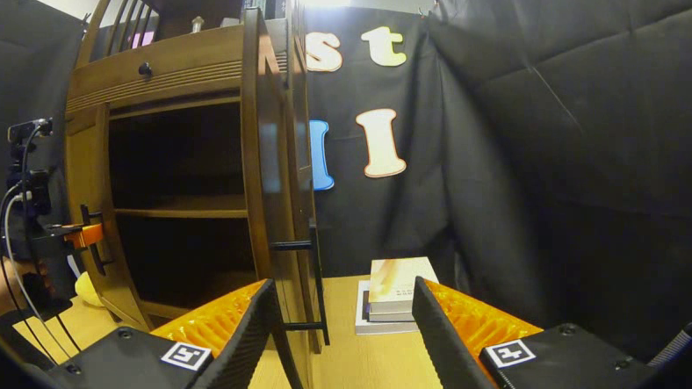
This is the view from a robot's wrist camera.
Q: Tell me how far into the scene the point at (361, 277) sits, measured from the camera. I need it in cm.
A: 103.9
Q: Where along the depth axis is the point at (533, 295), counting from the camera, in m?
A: 0.692
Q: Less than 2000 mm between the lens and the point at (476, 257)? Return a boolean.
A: True
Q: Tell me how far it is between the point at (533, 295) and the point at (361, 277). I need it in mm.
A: 627
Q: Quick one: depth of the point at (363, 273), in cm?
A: 125.7
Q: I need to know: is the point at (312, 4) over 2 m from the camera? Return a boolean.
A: False
